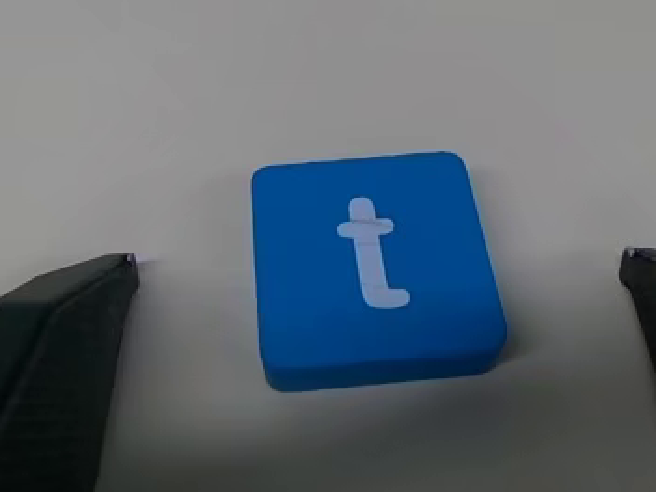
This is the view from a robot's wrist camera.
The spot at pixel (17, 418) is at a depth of 2.6 inches.
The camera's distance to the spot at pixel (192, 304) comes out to 4.3 inches.
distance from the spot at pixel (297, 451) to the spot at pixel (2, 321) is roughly 1.7 inches
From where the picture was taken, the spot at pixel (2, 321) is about 2.8 inches away.
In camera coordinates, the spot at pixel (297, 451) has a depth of 3.9 inches.
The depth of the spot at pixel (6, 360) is 2.7 inches.
